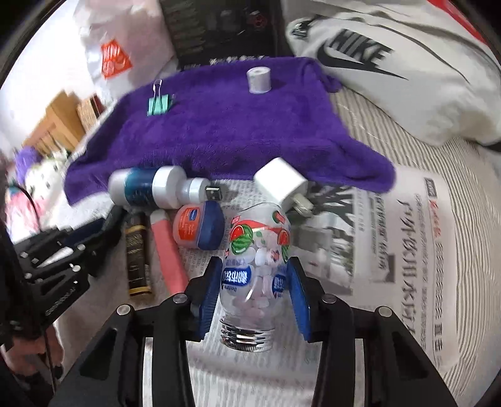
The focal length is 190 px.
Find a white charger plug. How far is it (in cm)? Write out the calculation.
Location: (284, 187)
Opposite edges: (262, 167), (311, 210)
Size in the image = sqrt((311 - 262)^2 + (210 - 167)^2) = 65 px
Actual size ≈ 4.6 cm
Distance from the camera = focal length * actual size / size in the image = 190 * 4.6 / 65 = 13.4 cm
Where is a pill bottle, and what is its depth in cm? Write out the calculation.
Location: (256, 255)
Opposite edges: (222, 272), (285, 280)
Size in the image = sqrt((285 - 222)^2 + (280 - 272)^2) = 64 px
Actual size ≈ 3.5 cm
Distance from the camera = focal length * actual size / size in the image = 190 * 3.5 / 64 = 10.4 cm
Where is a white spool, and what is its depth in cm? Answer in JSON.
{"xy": [258, 77], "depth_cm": 20.4}
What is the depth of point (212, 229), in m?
0.126
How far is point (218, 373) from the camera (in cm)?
9.4
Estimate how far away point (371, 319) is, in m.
0.065
